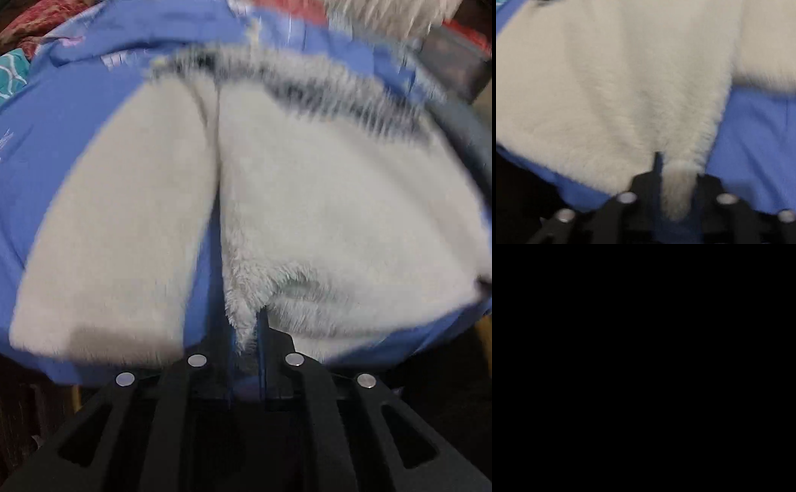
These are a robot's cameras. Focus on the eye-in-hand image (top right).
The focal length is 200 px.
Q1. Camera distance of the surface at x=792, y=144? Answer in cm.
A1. 11.0 cm.

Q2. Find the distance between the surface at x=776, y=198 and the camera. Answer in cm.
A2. 10.3 cm.

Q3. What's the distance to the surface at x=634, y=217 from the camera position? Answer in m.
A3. 0.073 m.

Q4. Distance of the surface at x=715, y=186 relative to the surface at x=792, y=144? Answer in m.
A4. 0.075 m.

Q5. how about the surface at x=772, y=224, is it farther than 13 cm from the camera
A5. Nope.

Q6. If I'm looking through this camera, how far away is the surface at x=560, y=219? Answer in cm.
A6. 6.8 cm.

